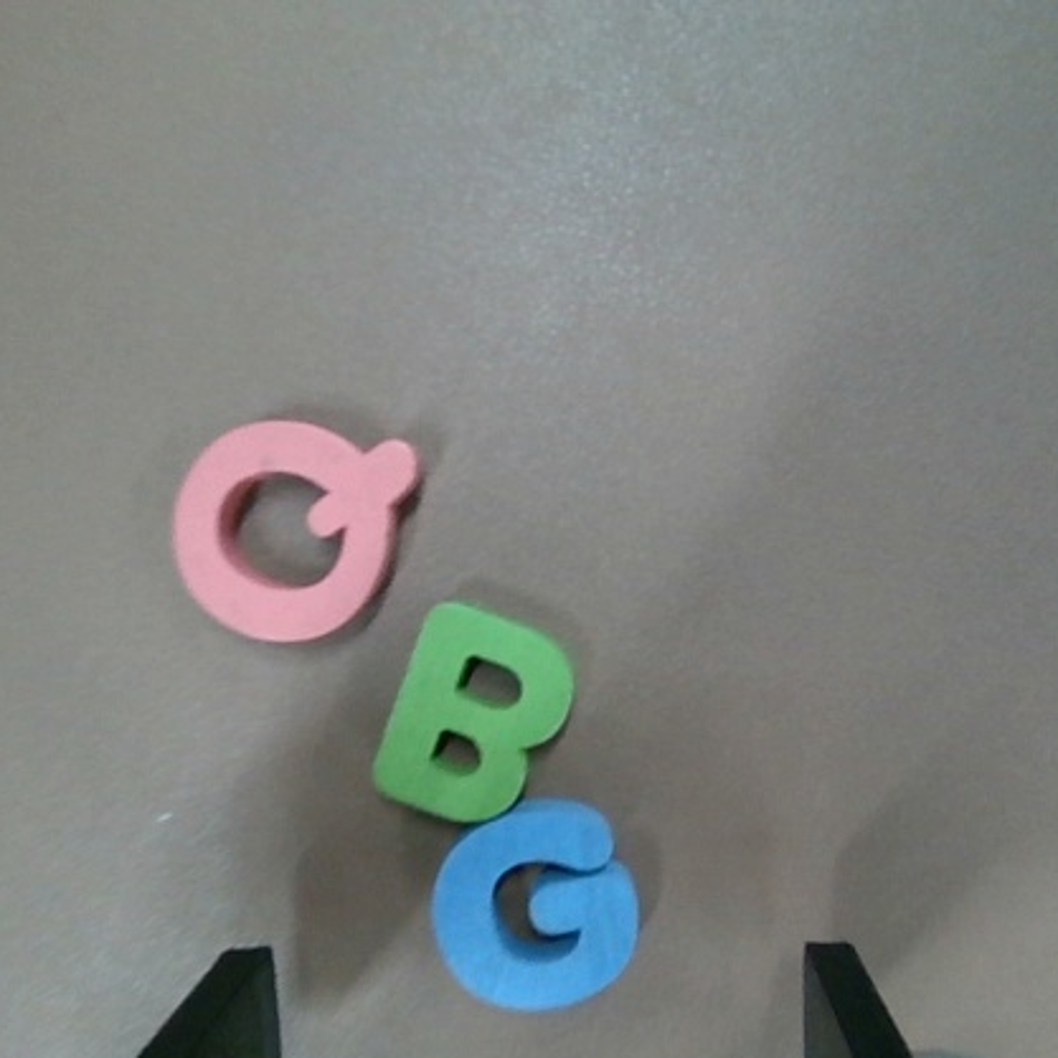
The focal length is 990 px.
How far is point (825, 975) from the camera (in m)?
0.14
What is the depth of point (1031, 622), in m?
0.15
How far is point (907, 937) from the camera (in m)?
0.16
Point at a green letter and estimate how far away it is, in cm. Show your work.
Position in the image: (460, 635)
Edges: (442, 815), (513, 622)
Apparent size = √((513 - 442)² + (815 - 622)²) = 206 px
Real size ≈ 3.1 cm
Distance = focal length · real size / apparent size = 990 · 3.1 / 206 = 14.9 cm
